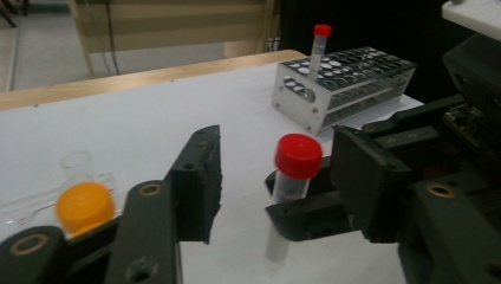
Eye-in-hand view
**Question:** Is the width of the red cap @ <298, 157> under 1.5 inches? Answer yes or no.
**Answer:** yes

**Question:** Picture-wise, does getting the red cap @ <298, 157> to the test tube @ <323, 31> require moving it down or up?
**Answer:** up

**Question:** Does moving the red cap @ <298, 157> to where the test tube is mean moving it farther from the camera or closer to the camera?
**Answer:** farther

